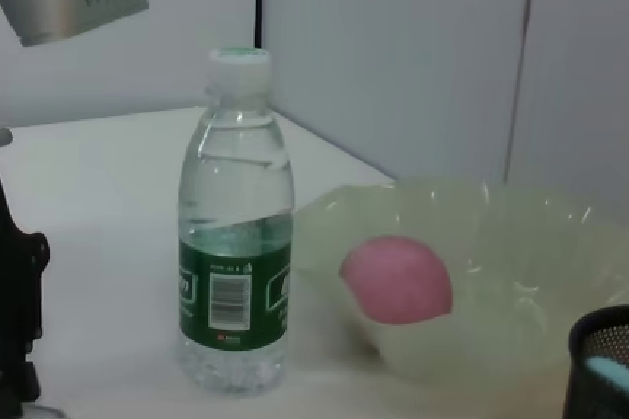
width (the bottle) - 5.9 cm.
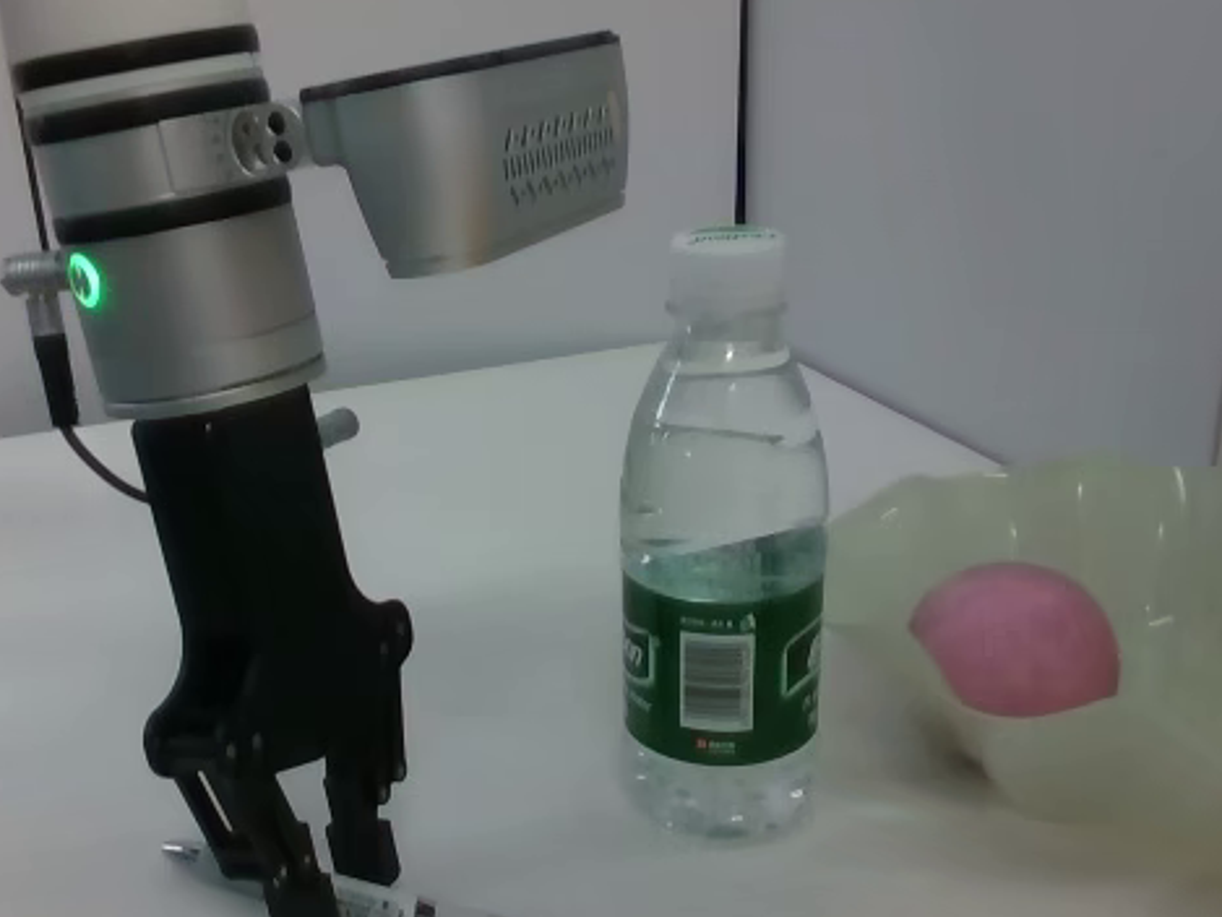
width (the upright bottle) - 5.7 cm.
